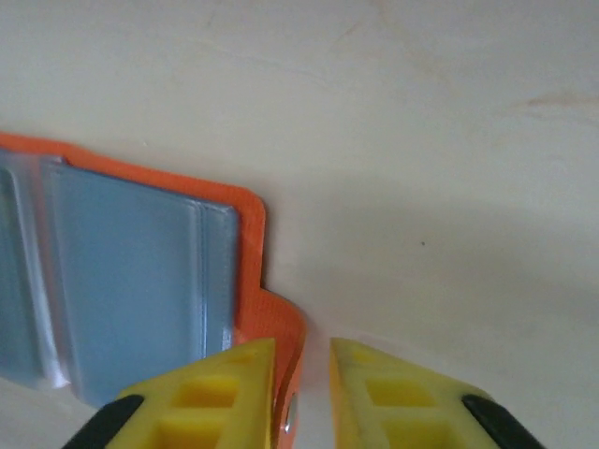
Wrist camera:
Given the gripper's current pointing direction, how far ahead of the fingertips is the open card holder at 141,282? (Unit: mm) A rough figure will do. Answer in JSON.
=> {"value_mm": 22}
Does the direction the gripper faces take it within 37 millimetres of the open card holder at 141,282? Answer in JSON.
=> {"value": false}
